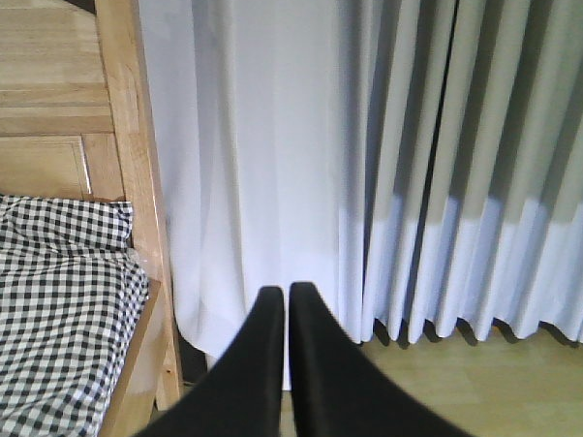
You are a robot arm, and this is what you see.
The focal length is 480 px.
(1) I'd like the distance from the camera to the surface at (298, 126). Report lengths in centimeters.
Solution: Approximately 104.4 centimeters.
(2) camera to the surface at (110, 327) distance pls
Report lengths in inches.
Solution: Maybe 30.5 inches.
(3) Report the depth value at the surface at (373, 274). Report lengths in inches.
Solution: 52.4 inches.
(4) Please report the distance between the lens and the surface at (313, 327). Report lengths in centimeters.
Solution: Approximately 9.5 centimeters.
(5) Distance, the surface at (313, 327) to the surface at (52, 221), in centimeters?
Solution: Roughly 96.0 centimeters in a straight line.
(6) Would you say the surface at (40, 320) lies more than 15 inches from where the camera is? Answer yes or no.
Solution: Yes
